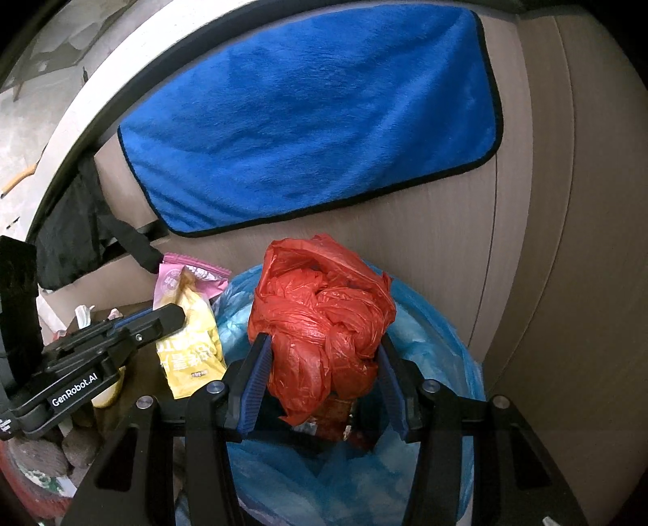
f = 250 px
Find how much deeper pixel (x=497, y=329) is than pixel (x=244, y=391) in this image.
~24.5 cm
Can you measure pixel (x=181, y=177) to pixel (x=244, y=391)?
~21.3 cm
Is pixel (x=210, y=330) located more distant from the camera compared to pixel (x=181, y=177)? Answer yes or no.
No
